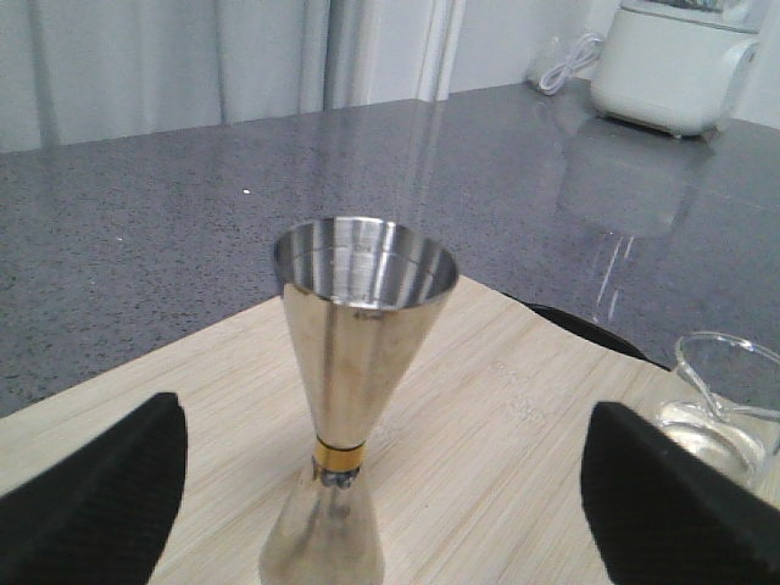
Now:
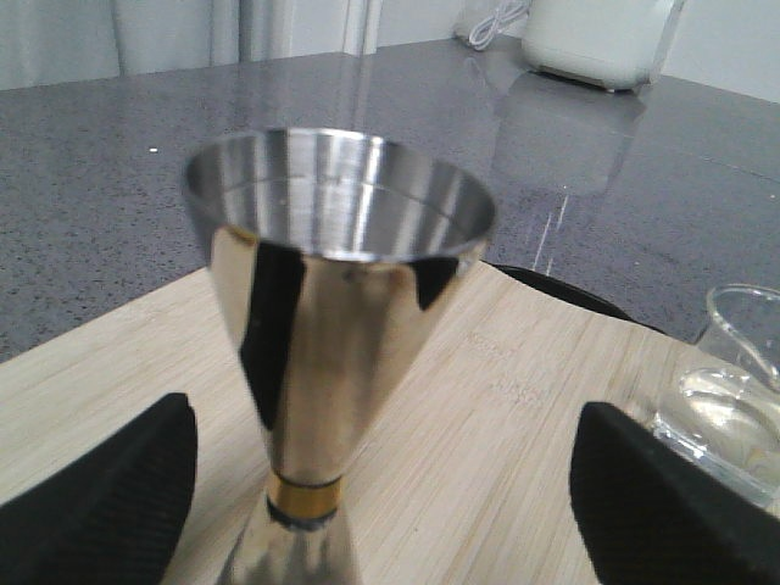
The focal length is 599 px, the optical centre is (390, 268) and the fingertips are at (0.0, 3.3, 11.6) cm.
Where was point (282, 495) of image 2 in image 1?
[322, 455]
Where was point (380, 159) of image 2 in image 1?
[393, 236]
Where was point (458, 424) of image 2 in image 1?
[472, 432]
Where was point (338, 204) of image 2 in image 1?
[366, 264]
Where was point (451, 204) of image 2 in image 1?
[434, 267]
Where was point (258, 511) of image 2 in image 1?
[306, 466]
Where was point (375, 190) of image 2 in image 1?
[389, 256]
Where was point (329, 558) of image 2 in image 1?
[351, 502]
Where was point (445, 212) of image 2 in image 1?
[431, 272]
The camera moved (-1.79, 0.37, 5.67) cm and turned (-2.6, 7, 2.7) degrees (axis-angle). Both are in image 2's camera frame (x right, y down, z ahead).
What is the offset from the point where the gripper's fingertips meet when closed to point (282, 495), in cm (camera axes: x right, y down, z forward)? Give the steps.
In image 1: (322, 455)
Lens distortion: small
Corrected for the turn = (322, 455) rotated by (2.6, -7, -2.7) degrees = (256, 434)
Shift in y = 434 - 495 = -61 px
Pixels from centre = 434 - 268 = 166 px
Depth = (focal length * move down - pixels from centre * move ahead) / shift = (599 * 0.37 - 166 * 5.67) / (-61) = (221.63 - 941.22) / (-61) = -719.59 / (-61) = 11.8 cm
Right of the camera = (x - centre x) * depth / focal length = (282 - 390) * 11.8 / 599 = -2.1 cm
Down from the camera = (y - centre y) * depth / focal length = (495 - 268) * 11.8 / 599 = 4.5 cm
Offset = (right, down, depth) - fingertips = (-2.1, 4.5, 11.8) - (0.0, 3.3, 11.6) = (-2.1, 1.2, 0.2) cm
Between the fingers? maybe
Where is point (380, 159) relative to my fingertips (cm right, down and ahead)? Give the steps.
In image 1: (393, 236)
Lens distortion: small
Corrected for the turn = (393, 236) rotated by (2.6, -7, -2.7) degrees = (317, 210)
Shift in x = 317 - 380 = -63 px
Pixels from centre = 317 - 390 = -73 px
Depth = (focal length * move right - pixels from centre * move ahead) / shift = (599 * (-1.79) - (-73) * 5.67) / (-63) = (-1072.21 - (-413.91)) / (-63) = -658.3 / (-63) = 10.4 cm
Right of the camera = (x - centre x) * depth / focal length = (380 - 390) * 10.4 / 599 = -0.2 cm
Down from the camera = (y - centre y) * depth / focal length = (159 - 268) * 10.4 / 599 = -1.9 cm
Offset = (right, down, depth) - fingertips = (-0.2, -1.9, 10.4) - (0.0, 3.3, 11.6) = (-0.2, -5.2, -1.2) cm
Between the fingers? no
